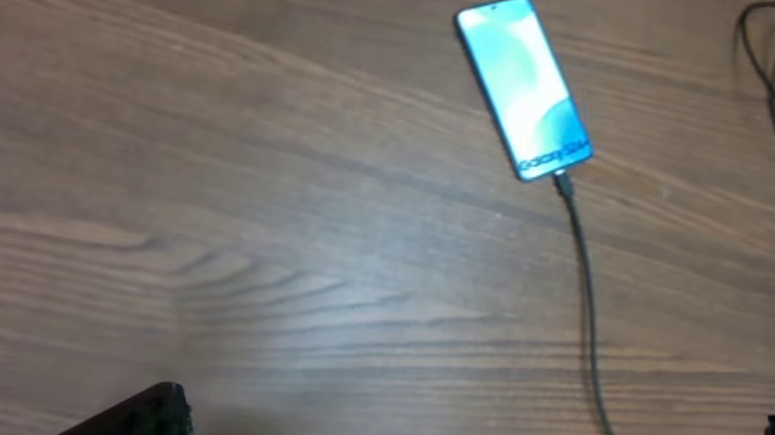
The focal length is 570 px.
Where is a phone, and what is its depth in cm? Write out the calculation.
Location: (519, 72)
Endpoints: (490, 3), (558, 168)
Span in the image = √((558 - 490)² + (168 - 3)²) = 178 px
True span ≈ 15.5 cm
Depth = focal length × true span / span in the image = 570 × 15.5 / 178 = 49.6 cm
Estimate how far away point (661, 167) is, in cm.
53.1
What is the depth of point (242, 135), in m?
0.418
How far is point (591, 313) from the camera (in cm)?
47.9
